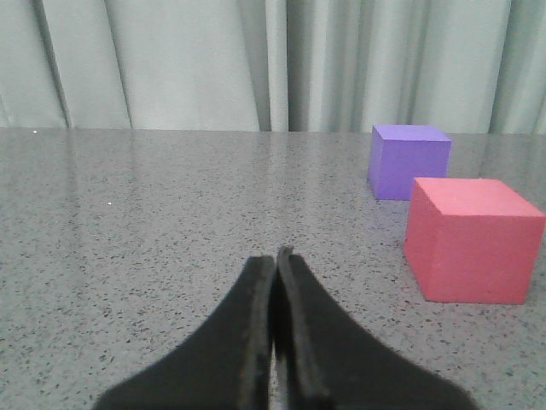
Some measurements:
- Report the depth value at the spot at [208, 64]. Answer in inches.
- Approx. 23.9 inches
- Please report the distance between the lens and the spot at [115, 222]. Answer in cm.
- Approx. 35.0 centimetres
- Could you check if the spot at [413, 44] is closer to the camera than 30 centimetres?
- No
